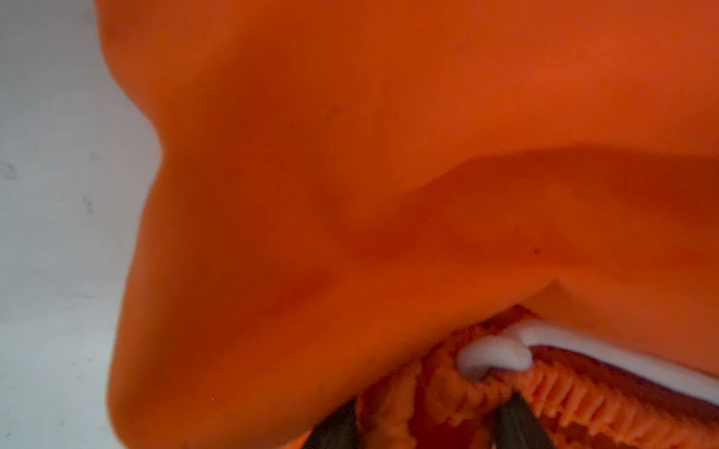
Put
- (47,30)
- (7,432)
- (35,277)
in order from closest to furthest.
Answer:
(47,30), (35,277), (7,432)

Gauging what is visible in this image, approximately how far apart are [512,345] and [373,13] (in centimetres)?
7.6

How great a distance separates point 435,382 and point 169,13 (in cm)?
9.6

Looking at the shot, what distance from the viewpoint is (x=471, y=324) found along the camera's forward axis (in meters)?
0.091

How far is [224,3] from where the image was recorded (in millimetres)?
94

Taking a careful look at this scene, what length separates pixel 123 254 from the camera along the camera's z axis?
12.8 centimetres

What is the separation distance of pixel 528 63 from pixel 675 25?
0.112ft

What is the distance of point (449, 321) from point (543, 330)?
2.5 centimetres

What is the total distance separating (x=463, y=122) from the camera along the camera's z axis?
0.094 m

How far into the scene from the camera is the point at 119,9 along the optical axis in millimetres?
100

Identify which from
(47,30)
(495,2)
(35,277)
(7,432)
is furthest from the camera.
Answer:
(7,432)

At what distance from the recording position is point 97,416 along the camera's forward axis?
151 millimetres

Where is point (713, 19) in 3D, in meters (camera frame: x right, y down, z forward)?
(0.080, -0.043, 0.076)

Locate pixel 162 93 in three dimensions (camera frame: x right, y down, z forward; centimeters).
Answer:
(-4.5, -3.0, 10.4)

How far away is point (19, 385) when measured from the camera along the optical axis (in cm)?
14.9

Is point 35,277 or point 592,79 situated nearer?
point 592,79

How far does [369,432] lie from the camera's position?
0.085 m

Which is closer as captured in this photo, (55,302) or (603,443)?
(603,443)

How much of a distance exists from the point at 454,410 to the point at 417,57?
0.235ft

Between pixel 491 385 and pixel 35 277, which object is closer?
pixel 491 385

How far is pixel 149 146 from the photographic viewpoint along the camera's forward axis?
0.376ft

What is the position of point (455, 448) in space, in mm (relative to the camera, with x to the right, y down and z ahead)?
(20, 43, 86)
